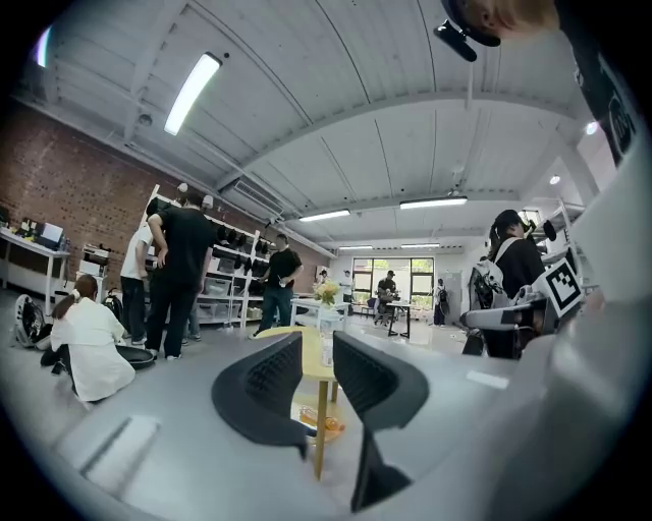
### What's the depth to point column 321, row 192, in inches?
121.5 in

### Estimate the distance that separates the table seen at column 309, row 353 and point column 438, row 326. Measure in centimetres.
540.3 cm

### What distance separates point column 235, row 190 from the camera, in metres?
2.589 m

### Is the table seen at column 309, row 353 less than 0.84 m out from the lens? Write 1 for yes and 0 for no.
1

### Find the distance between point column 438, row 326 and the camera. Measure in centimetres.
394.3 cm

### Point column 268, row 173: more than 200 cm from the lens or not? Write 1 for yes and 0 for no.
1

